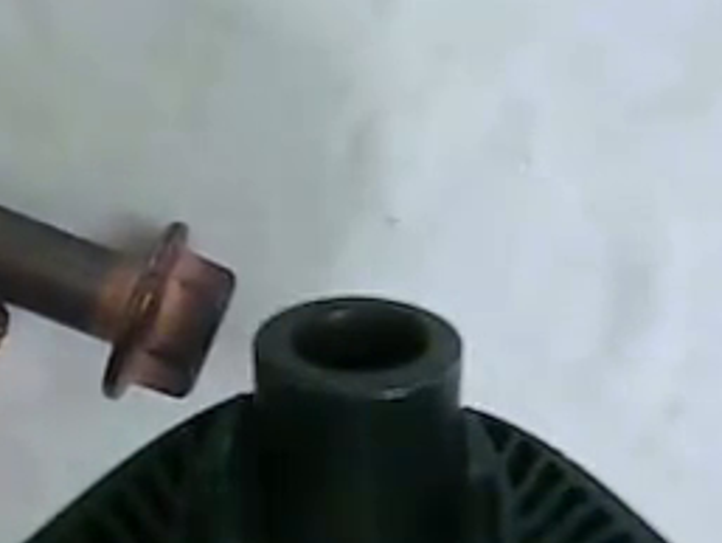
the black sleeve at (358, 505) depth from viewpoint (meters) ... 0.115
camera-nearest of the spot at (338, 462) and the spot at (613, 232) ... spot at (338, 462)
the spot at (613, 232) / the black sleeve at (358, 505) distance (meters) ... 0.051
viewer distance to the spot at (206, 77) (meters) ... 0.141
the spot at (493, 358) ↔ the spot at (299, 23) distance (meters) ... 0.046
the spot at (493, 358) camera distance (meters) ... 0.151
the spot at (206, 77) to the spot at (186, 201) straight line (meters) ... 0.014
